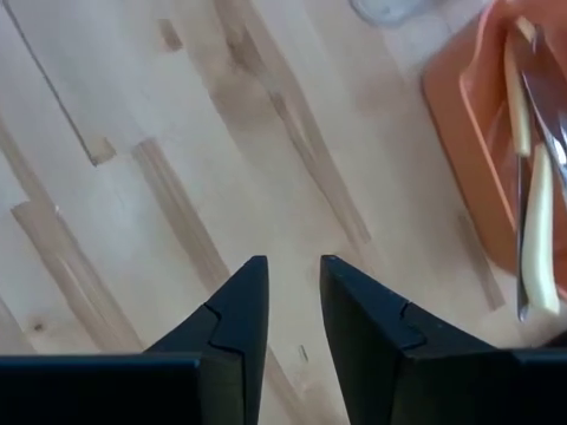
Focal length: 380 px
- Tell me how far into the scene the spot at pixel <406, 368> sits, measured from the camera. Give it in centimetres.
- 6.0 centimetres
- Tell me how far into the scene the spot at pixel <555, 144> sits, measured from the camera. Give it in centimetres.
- 26.0 centimetres
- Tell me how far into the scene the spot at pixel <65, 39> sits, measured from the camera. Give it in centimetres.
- 23.4 centimetres
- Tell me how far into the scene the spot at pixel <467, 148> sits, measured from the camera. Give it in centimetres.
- 26.0 centimetres
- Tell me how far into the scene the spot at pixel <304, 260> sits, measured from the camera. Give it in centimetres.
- 27.1 centimetres
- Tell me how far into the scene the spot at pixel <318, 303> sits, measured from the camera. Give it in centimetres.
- 27.4 centimetres
